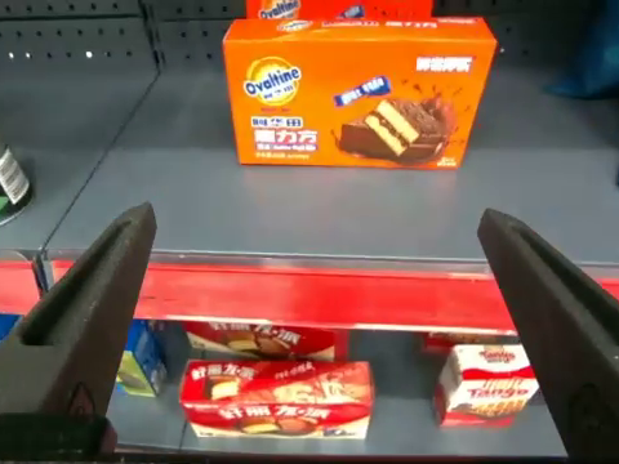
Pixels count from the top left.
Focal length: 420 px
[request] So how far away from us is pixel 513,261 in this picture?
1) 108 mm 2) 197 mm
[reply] 1)
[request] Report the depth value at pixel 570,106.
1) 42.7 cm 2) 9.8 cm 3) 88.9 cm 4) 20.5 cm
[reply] 1)
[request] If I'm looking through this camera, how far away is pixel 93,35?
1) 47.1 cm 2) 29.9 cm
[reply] 1)
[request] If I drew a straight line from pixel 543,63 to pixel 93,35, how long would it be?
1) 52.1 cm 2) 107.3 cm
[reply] 1)
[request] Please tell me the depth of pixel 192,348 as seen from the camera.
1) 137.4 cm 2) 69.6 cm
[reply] 2)
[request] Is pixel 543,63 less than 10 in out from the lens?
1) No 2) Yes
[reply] 1)
